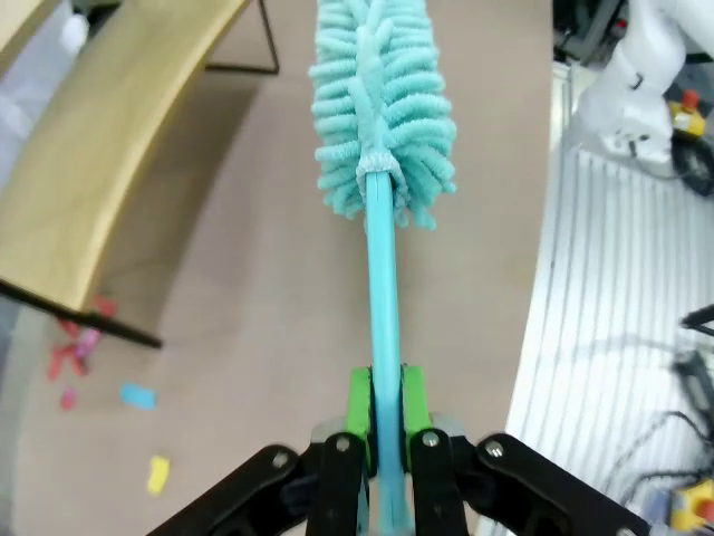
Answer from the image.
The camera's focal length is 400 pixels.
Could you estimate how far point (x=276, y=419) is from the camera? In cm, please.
40.4 cm.

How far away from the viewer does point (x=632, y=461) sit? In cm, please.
48.9 cm.

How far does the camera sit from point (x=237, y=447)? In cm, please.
39.5 cm.

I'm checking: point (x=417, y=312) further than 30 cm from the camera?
Yes.

